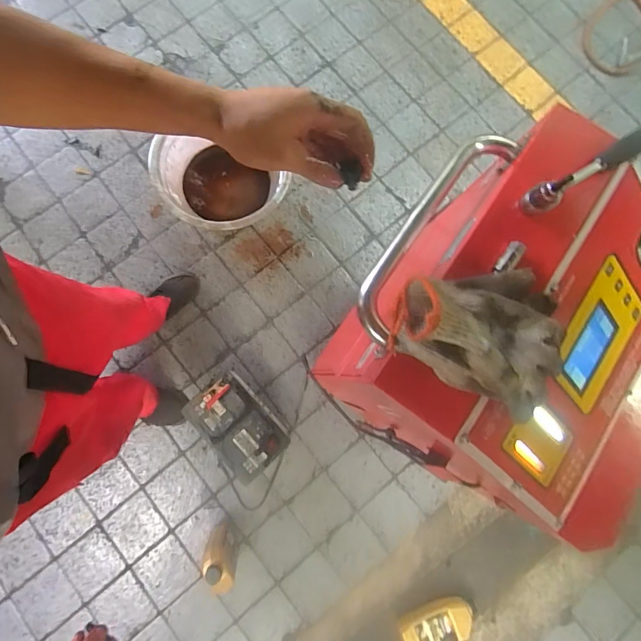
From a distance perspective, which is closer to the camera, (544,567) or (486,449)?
(486,449)

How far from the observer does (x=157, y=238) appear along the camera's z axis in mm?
1351

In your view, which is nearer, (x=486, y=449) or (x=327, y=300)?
(x=486, y=449)

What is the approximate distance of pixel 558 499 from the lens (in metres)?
0.574

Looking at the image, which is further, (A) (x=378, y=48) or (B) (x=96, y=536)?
(A) (x=378, y=48)

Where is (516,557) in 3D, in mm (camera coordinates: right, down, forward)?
(582, 707, 1392)

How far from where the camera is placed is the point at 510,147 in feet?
1.789

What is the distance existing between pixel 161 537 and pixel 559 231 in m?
1.281

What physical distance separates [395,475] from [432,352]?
1.038 m

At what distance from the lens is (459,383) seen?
1.497 feet

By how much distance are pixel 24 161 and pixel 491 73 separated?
1.702 metres

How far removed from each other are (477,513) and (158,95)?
1.450m

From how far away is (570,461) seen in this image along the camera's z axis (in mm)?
579

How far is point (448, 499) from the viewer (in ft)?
4.559

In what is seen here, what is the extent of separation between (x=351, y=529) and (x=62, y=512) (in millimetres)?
851

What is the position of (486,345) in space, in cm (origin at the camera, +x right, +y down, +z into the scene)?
(15.2, 2.1, 40.9)

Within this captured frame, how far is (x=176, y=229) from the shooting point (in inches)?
53.46

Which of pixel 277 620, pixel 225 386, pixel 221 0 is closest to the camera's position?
pixel 225 386

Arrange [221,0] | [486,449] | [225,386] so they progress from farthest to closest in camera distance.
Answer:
[221,0]
[225,386]
[486,449]

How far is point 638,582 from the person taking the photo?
55.75 inches

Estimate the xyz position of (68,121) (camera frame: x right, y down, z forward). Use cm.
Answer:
(-22.5, -17.8, 34.6)

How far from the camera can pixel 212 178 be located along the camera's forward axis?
1.377 m

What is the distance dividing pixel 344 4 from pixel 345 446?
159.2 centimetres
